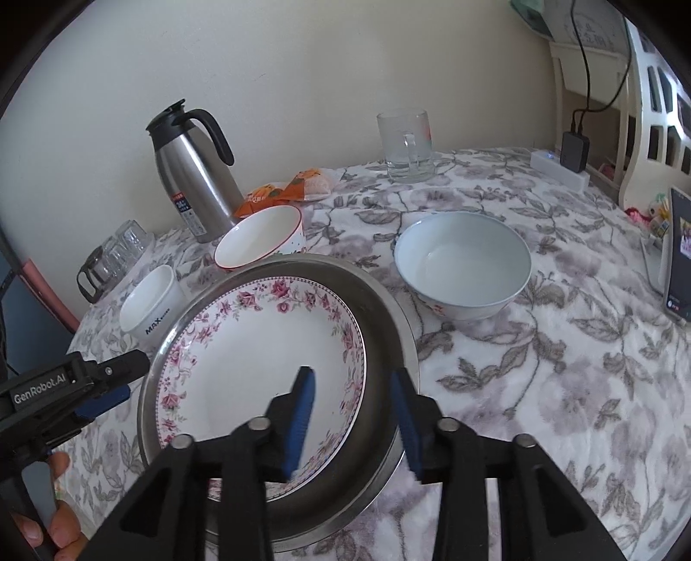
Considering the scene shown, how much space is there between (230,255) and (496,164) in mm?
464

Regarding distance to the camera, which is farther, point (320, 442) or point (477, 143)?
point (477, 143)

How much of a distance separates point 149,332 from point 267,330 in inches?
7.16

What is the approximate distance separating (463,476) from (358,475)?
0.08 metres

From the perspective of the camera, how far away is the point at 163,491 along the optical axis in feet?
0.15

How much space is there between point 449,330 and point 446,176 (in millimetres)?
295

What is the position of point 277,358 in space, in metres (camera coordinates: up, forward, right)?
(-0.044, 0.209, -0.060)

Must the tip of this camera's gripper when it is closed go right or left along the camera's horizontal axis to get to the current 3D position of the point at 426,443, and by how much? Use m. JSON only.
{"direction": "right", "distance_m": 0.023}

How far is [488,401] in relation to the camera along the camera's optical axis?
0.17 meters

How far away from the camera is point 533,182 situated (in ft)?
1.05

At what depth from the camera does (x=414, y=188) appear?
370 mm

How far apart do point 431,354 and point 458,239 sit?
0.11m

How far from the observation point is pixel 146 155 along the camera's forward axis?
1.452ft

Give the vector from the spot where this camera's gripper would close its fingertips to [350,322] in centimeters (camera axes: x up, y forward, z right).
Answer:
(2.4, 4.6, -0.1)

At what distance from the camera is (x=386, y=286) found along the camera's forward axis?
0.26m

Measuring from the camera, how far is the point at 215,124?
1.017ft

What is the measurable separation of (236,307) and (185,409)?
0.10 meters

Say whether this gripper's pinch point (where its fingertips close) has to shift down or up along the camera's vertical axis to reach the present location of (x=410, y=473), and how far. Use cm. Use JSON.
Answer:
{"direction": "down", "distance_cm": 7.8}

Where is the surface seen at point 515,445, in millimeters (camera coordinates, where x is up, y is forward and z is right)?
(-45, 63, 52)

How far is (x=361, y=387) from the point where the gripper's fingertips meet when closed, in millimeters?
18

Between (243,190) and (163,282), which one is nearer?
(163,282)

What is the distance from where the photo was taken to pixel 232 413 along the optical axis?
18.3 cm

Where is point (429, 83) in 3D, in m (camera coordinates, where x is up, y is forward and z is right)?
(0.440, 0.375, 0.157)

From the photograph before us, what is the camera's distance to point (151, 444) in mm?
145

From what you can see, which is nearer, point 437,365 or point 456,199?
point 437,365

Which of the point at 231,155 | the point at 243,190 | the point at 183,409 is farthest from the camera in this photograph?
the point at 243,190

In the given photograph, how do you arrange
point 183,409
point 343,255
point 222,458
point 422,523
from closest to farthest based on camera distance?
point 222,458 → point 422,523 → point 183,409 → point 343,255
